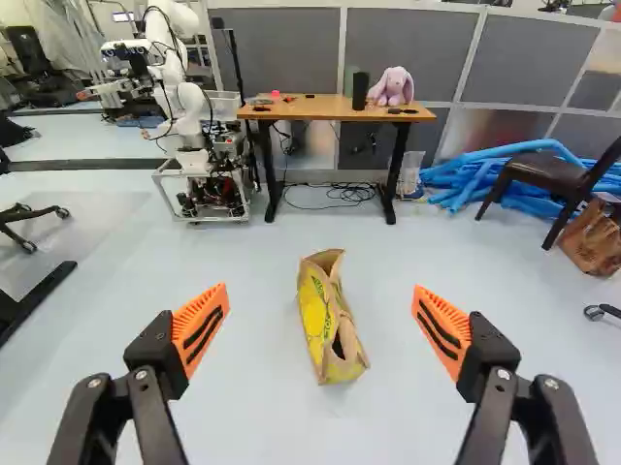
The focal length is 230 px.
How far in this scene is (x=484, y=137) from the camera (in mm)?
1795

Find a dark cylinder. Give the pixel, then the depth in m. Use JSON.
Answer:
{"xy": [359, 92], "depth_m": 1.253}

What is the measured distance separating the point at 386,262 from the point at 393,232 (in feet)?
0.96

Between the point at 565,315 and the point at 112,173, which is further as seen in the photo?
the point at 112,173

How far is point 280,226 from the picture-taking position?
1627 mm

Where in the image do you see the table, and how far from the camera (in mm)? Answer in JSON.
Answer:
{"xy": [320, 108], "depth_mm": 1314}

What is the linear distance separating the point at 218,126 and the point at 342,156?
98.6cm

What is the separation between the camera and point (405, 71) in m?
1.30

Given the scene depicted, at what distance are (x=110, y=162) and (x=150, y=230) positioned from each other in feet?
5.26

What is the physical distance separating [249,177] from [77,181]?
6.148 feet

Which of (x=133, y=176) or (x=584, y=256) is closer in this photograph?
(x=584, y=256)

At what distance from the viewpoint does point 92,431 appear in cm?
8.3

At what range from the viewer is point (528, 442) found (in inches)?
3.81

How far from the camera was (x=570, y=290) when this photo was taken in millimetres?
1225

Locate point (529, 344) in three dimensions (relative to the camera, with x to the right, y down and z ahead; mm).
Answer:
(930, 455, 1006)

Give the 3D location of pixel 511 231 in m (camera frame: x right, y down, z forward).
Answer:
(1.346, -0.076, 1.607)

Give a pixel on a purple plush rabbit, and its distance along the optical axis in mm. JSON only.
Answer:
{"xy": [393, 86], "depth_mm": 1312}

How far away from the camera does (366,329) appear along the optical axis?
1060 mm

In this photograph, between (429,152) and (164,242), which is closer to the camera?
(164,242)

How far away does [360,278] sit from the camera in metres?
1.28
